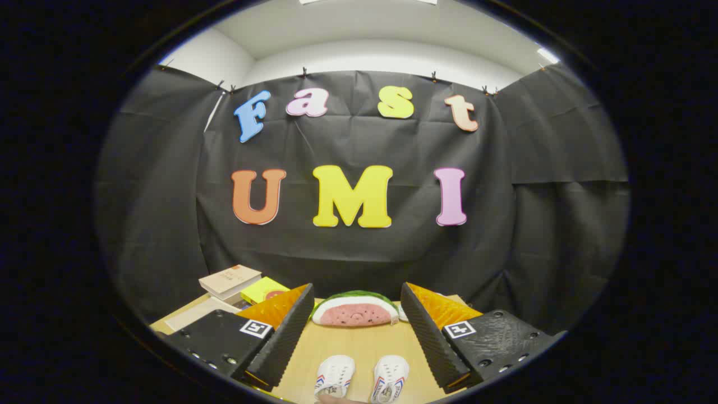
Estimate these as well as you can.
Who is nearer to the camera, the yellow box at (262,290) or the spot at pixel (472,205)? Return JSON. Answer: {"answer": "yellow box at (262,290)"}
